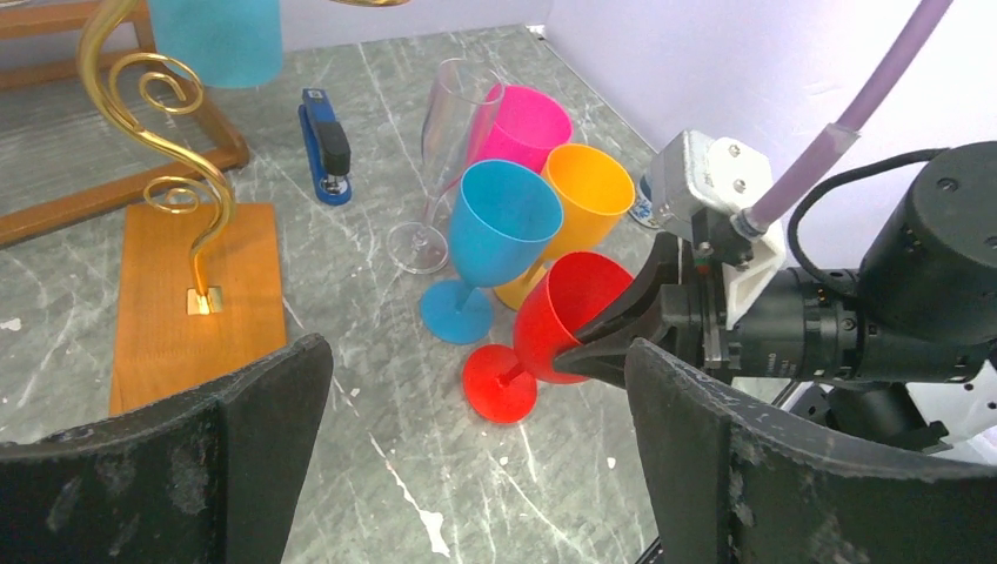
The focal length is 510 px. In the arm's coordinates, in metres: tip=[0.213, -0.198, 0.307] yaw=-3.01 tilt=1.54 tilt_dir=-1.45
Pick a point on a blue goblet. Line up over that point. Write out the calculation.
Blue goblet: at (507, 217)
Going straight down, the gripper lands at: (360, 536)
Gap right in the picture ≈ 0.072 m
Gap up in the picture ≈ 0.238 m
Picture right, in the arm's axes = (cos(yaw), sin(yaw)) = (cos(-3.01), sin(-3.01)) = (-0.991, -0.131)
Picture up, in the arm's axes = (-sin(yaw), cos(yaw)) = (0.131, -0.991)
Move = gap right × picture right + gap up × picture up = 0.072 × (-0.991, -0.131) + 0.238 × (0.131, -0.991) = (-0.040, -0.245) m
Target = tip + move = (0.213, -0.198) + (-0.040, -0.245) = (0.173, -0.443) m
Length of the move = √((-0.040)² + (-0.245)²) = 0.248 m
Already lined up (within 0.02 m)? 0.248 ≥ 0.02, so no
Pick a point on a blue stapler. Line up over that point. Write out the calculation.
Blue stapler: at (327, 146)
Going straight down, the gripper lands at: (360, 536)
Gap right in the picture ≈ -0.096 m
Gap up in the picture ≈ 0.332 m
Picture right, in the arm's axes = (cos(yaw), sin(yaw)) = (cos(-3.01), sin(-3.01)) = (-0.991, -0.131)
Picture up, in the arm's axes = (-sin(yaw), cos(yaw)) = (0.131, -0.991)
Move = gap right × picture right + gap up × picture up = -0.096 × (-0.991, -0.131) + 0.332 × (0.131, -0.991) = (0.139, -0.316) m
Target = tip + move = (0.213, -0.198) + (0.139, -0.316) = (0.352, -0.514) m
Length of the move = √(0.139² + (-0.316)²) = 0.345 m
Already lined up (within 0.02 m)? 0.345 ≥ 0.02, so no
